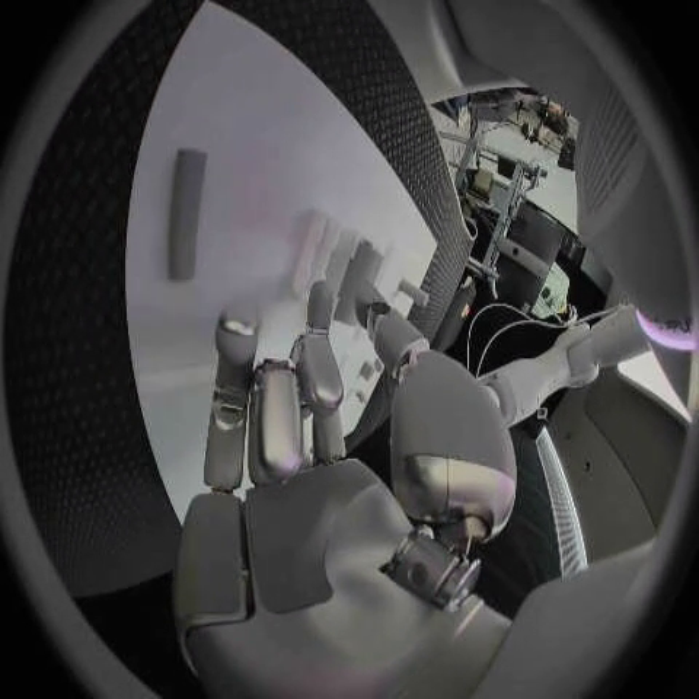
farther from camera: pixel (x=421, y=175) than pixel (x=275, y=313)? Return a boolean. true
farther from camera: pixel (x=238, y=149) than pixel (x=280, y=201)? Return a boolean. false
farther from camera: pixel (x=306, y=217) than pixel (x=441, y=229)? Return a boolean. false
Checking: how far is pixel (x=259, y=289) from my camera right now? No need to be exact. Answer in a sentence. From the viewpoint of this photo, pixel (x=259, y=289) is 5 inches away.
Measure pixel (x=275, y=313) to pixel (x=421, y=175), straight line. No need to be exact. Answer in a sentence. The actual distance between pixel (x=275, y=313) and pixel (x=421, y=175) is close to 9 inches.
From pixel (x=306, y=217), how far is pixel (x=280, y=201)? No need to be exact. Answer in a sentence. The distance separating pixel (x=306, y=217) and pixel (x=280, y=201) is roughly 1 inch.
